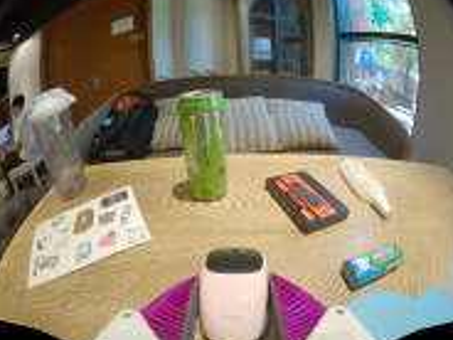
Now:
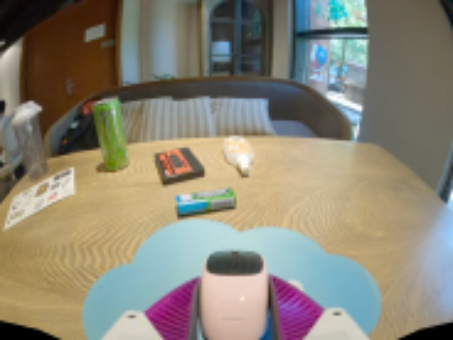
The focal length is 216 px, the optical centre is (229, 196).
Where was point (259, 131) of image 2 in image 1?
[324, 140]
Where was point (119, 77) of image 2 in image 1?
[151, 72]
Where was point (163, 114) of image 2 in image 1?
[217, 114]
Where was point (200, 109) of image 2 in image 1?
[257, 110]
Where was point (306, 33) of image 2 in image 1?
[349, 34]
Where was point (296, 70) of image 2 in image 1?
[340, 72]
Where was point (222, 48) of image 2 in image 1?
[263, 44]
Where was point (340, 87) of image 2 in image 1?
[389, 94]
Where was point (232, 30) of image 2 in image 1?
[273, 27]
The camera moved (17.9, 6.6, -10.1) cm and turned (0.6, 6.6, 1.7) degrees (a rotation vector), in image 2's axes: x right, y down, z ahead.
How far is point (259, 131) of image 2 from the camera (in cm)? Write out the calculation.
In image 1: (324, 140)
Lens distortion: too large to triangulate
Depth by eye ≈ 109.1 cm
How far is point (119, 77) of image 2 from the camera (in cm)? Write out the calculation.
In image 1: (151, 72)
Lens distortion: too large to triangulate
Depth by eye ≈ 217.8 cm
